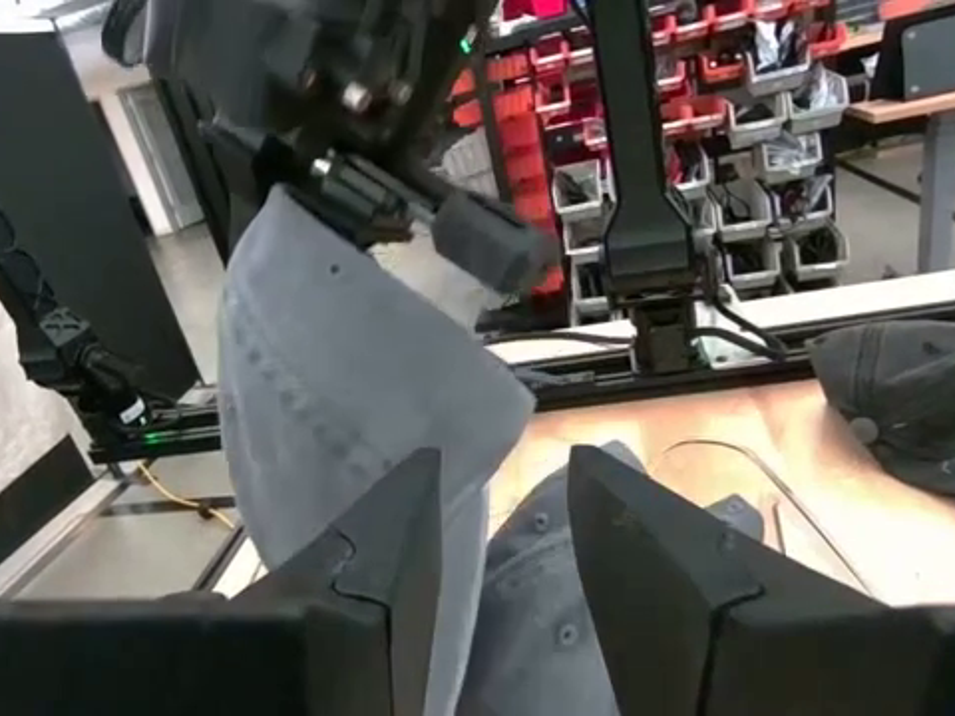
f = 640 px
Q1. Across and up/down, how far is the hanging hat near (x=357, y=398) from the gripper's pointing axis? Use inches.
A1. In gripper coordinates, pointing the fingers straight at the hanging hat near (x=357, y=398) calls for a shift of 1.4 inches left and 0.9 inches down.

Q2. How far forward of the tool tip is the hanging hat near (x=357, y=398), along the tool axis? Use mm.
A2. 82 millimeters or so.

